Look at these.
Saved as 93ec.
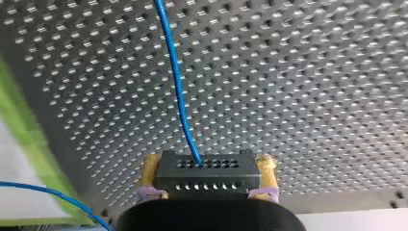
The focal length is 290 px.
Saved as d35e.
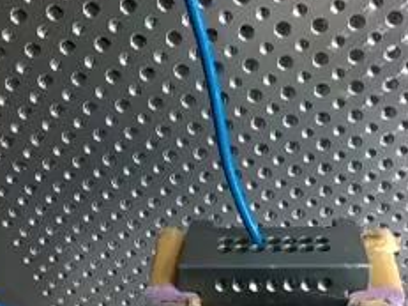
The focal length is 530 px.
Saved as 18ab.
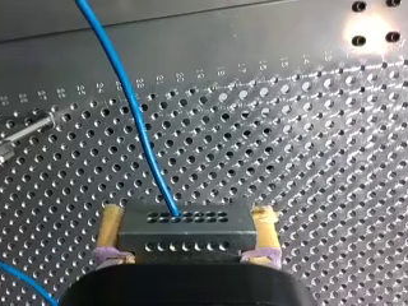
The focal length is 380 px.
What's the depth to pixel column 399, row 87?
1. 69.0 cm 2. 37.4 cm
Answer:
2. 37.4 cm
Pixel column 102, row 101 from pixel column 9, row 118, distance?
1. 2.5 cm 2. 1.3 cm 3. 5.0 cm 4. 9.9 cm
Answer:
4. 9.9 cm
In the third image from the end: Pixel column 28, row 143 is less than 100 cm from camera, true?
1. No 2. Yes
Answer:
2. Yes
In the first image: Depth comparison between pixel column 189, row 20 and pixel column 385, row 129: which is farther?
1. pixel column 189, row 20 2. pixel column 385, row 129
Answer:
2. pixel column 385, row 129
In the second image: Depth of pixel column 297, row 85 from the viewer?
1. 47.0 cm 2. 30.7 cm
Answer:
2. 30.7 cm
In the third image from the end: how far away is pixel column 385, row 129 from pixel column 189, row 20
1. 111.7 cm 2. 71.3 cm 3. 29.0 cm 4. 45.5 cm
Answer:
3. 29.0 cm
